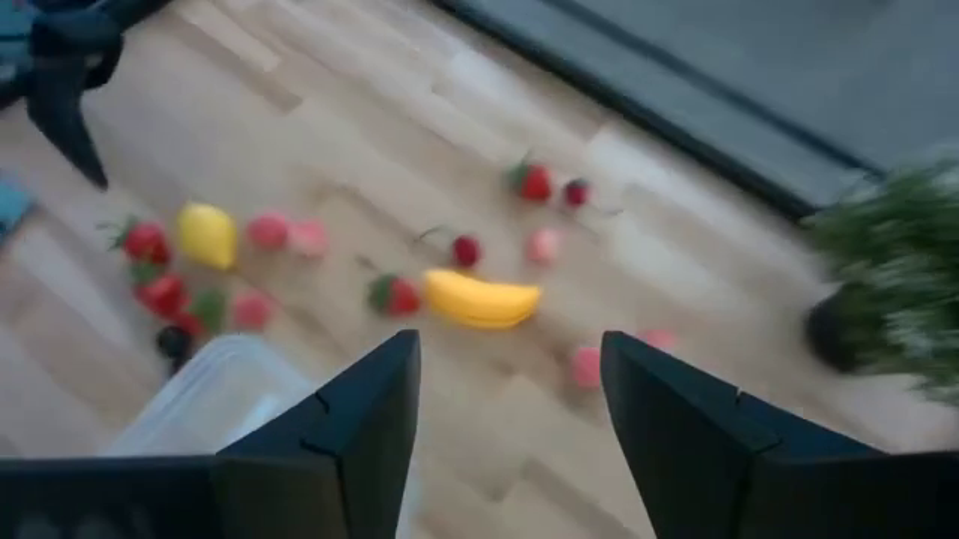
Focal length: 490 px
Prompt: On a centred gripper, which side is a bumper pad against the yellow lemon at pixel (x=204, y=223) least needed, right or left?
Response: right

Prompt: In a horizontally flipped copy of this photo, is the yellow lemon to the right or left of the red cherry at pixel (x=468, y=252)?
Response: right

